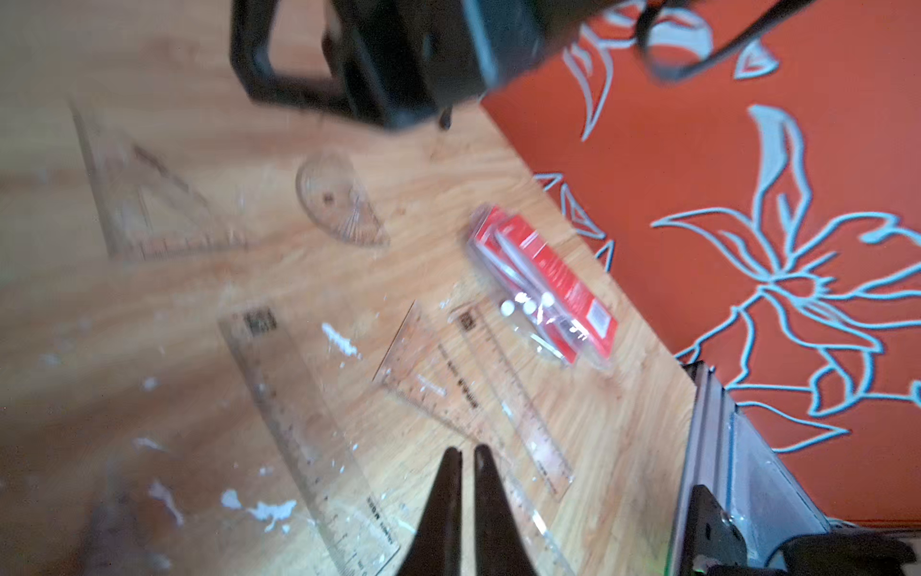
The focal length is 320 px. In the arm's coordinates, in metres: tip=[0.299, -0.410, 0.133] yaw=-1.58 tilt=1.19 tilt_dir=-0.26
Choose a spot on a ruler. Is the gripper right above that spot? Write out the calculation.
Ruler: at (314, 449)
Going straight down, the gripper lands at: (350, 499)
Gap right in the picture ≈ -0.024 m
Gap up in the picture ≈ 0.021 m
Picture right, in the arm's axes = (cos(yaw), sin(yaw)) = (cos(-1.58), sin(-1.58)) = (-0.009, -1.000)
Picture up, in the arm's axes = (-sin(yaw), cos(yaw)) = (1.000, -0.009)
Move = gap right × picture right + gap up × picture up = -0.024 × (-0.009, -1.000) + 0.021 × (1.000, -0.009) = (0.021, 0.024) m
New position = tip + move = (0.299, -0.410) + (0.021, 0.024) = (0.320, -0.386) m
Distance to move = √(0.021² + 0.024²) = 0.032 m
Lined up (within 0.02 m)? 0.032 ≥ 0.02, so no
